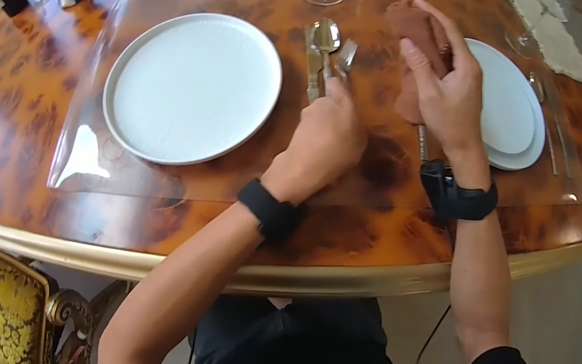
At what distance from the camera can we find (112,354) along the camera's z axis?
0.211 meters

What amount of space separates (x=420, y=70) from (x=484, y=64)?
0.248 metres

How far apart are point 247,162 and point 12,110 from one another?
0.453 m

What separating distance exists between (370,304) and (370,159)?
328mm

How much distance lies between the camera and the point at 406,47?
10.11 inches

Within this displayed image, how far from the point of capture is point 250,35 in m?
0.378

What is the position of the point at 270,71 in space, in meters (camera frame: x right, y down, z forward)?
(-0.023, -0.136, 0.362)

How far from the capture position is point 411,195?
14.27 inches

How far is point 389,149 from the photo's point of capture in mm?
370

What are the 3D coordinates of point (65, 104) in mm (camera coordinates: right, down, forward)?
(-350, -121, 376)

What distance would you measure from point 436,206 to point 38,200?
524 millimetres

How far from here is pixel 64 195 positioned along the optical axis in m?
0.336

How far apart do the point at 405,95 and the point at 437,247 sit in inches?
7.38

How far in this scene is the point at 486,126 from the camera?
360 mm

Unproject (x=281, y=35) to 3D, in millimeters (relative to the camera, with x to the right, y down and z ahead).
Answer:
(-10, -217, 423)

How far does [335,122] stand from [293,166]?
0.062 m

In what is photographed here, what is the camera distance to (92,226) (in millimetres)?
328

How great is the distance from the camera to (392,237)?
34.5cm
